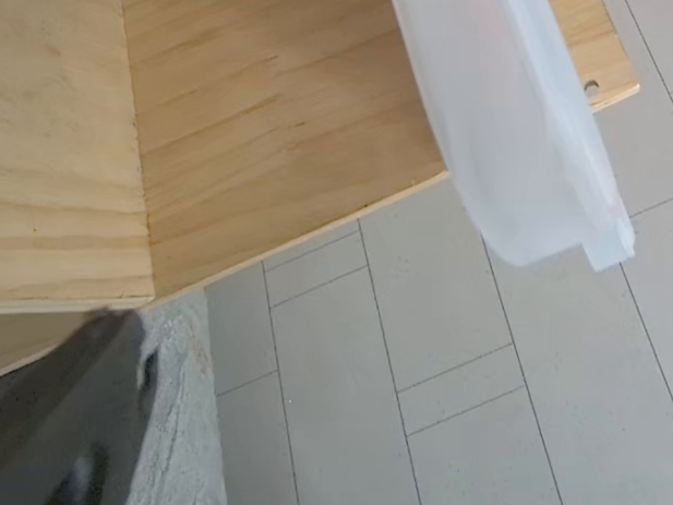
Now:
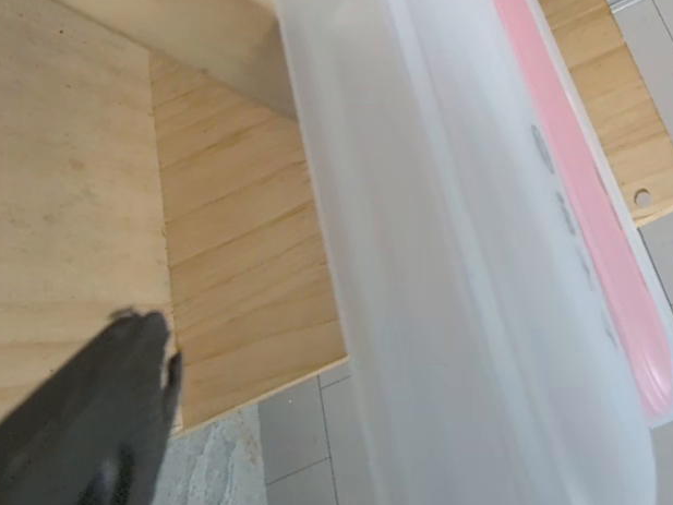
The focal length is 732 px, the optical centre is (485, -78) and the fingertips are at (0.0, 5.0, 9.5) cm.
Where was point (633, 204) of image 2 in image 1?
[585, 90]
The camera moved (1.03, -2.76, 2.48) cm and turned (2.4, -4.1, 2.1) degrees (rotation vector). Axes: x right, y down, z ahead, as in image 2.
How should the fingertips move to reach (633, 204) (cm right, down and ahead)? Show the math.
In image 1: (585, 90)
Lens distortion: small, but non-square pixels can throw off triangulation
Depth by eye ≈ 32.9 cm
Right of the camera ≈ 6.7 cm
Down from the camera ≈ 11.8 cm
Offset = (right, down, depth) − fingertips = (6.7, 11.8, 32.9) − (0.0, 5.0, 9.5) = (6.7, 6.8, 23.4) cm
Between the fingers? no
